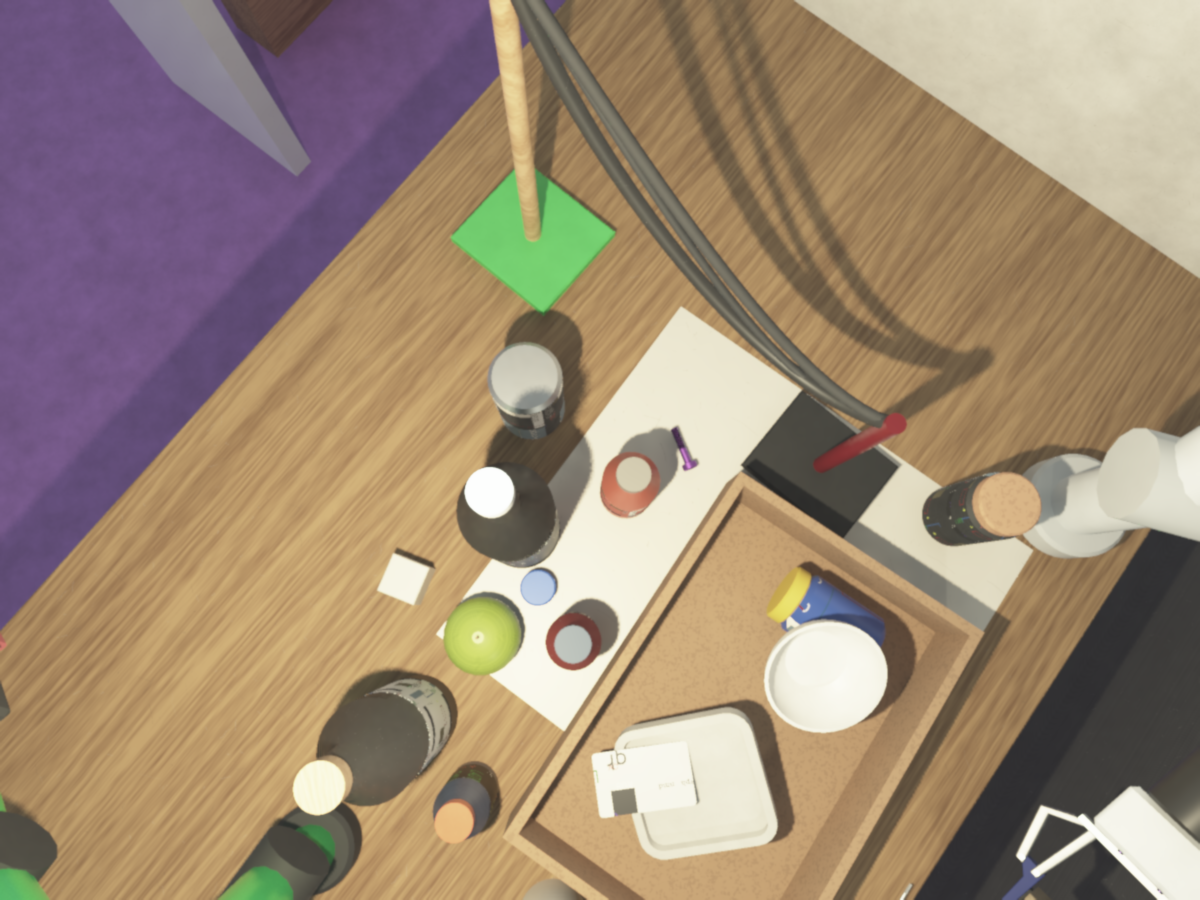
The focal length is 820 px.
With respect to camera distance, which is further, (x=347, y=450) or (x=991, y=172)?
(x=991, y=172)

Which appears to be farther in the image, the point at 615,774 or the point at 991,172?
the point at 991,172

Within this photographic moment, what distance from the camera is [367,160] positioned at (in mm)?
1889

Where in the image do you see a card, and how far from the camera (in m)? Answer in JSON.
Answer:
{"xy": [643, 779], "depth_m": 0.723}

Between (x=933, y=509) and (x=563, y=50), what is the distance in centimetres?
54.3

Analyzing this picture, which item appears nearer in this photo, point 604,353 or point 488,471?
point 488,471

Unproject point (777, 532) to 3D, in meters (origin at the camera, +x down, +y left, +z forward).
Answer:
(0.083, -0.178, 0.816)

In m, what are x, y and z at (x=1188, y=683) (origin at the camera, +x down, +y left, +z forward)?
(0.275, -0.692, 0.959)

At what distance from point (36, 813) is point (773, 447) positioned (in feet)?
2.551

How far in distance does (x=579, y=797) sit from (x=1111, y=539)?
1.867ft

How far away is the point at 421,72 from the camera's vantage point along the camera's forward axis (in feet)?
6.341

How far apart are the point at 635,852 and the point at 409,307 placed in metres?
0.580

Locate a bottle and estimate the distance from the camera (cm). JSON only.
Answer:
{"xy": [378, 745], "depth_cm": 55.8}

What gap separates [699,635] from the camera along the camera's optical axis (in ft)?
2.611

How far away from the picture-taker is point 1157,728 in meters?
0.954

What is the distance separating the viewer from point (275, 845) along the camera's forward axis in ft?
2.050

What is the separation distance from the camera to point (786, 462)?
0.817m

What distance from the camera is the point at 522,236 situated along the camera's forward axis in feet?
2.797

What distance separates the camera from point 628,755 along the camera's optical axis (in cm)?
72.8
